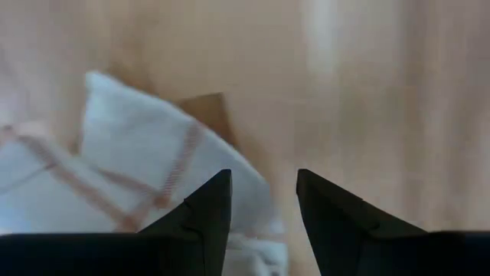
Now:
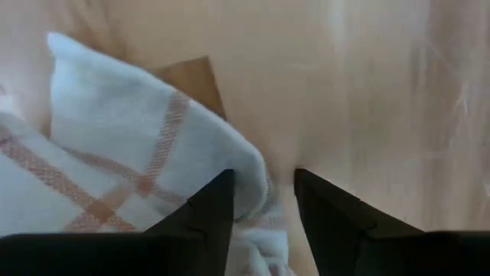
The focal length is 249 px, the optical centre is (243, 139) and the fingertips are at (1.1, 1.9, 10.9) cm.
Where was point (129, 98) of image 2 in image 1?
[151, 125]
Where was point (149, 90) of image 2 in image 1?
[169, 119]
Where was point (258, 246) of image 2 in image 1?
[261, 255]
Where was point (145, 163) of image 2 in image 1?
[162, 181]
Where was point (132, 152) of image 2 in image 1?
[151, 171]
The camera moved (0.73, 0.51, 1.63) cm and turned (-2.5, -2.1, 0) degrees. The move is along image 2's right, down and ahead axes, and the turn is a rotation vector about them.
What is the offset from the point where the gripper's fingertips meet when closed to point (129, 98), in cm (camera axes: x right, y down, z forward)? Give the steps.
Same point in image 1: (151, 125)
Lens distortion: small
With the camera's turn undone = (151, 125) rotated by (2.5, 2.1, 0) degrees = (161, 114)
Shift in x = 161 − 129 = 32 px
Pixels from centre = 161 − 243 = -82 px
Depth = (focal length × move right − pixels from centre × move ahead) / shift = (249 × 0.73 − (-82) × 1.63) / 32 = (181.77 − (-133.66)) / 32 = 315.43 / 32 = 9.9 cm
Right of the camera = (x − centre x) × depth / focal length = (129 − 243) × 9.9 / 249 = -4.5 cm
Down from the camera = (y − centre y) × depth / focal length = (98 − 139) × 9.9 / 249 = -1.6 cm
Offset = (right, down, depth) − fingertips = (-4.5, -1.6, 9.9) − (1.1, 1.9, 10.9) = (-5.6, -3.5, -1.0) cm
Is that point where the fingertips would close? no
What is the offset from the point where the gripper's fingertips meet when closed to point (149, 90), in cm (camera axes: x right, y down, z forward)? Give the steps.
Same point in image 1: (169, 119)
Lens distortion: small
With the camera's turn undone = (169, 119) rotated by (2.5, 2.1, 0) degrees = (179, 108)
Shift in x = 179 − 149 = 30 px
Pixels from centre = 179 − 243 = -64 px
Depth = (focal length × move right − pixels from centre × move ahead) / shift = (249 × 0.73 − (-64) × 1.63) / 30 = (181.77 − (-104.32)) / 30 = 286.09 / 30 = 9.5 cm
Right of the camera = (x − centre x) × depth / focal length = (149 − 243) × 9.5 / 249 = -3.6 cm
Down from the camera = (y − centre y) × depth / focal length = (90 − 139) × 9.5 / 249 = -1.9 cm
Offset = (right, down, depth) − fingertips = (-3.6, -1.9, 9.5) − (1.1, 1.9, 10.9) = (-4.7, -3.8, -1.4) cm
Is that point where the fingertips would close? no
